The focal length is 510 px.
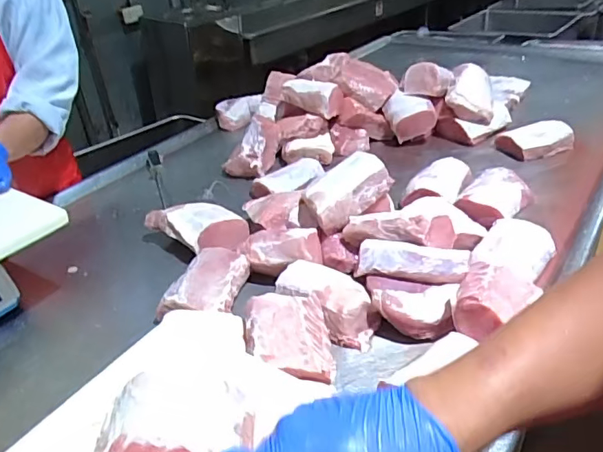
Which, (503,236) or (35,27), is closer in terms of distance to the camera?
(503,236)

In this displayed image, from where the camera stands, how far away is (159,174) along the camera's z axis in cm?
136.1

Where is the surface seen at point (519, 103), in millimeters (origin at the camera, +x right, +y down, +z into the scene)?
(657, -369, 1525)

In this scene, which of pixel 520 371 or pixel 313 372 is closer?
pixel 520 371

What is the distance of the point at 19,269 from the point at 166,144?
25.01 inches

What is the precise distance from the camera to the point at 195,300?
2.711ft

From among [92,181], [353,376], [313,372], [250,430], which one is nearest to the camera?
[250,430]

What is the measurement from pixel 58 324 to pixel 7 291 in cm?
10.6

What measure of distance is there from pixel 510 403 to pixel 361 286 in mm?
496

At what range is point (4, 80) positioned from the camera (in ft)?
3.683

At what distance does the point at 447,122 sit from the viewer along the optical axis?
139.6 cm

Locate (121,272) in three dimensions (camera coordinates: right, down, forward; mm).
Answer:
(-380, 98, 1067)

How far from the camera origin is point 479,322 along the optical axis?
0.699m

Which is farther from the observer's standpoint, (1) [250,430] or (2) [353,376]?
(2) [353,376]

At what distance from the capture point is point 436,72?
1346 mm

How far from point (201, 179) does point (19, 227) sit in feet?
1.695

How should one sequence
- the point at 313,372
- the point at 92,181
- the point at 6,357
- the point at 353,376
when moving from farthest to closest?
the point at 92,181 > the point at 6,357 > the point at 353,376 > the point at 313,372

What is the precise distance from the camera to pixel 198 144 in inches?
62.39

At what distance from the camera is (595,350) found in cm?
30.6

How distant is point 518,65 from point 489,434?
6.583 feet

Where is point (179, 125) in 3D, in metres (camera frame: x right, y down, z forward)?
(-0.579, -0.474, 2.393)

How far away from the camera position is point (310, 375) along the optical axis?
65.4cm

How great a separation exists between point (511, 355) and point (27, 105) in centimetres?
108.5
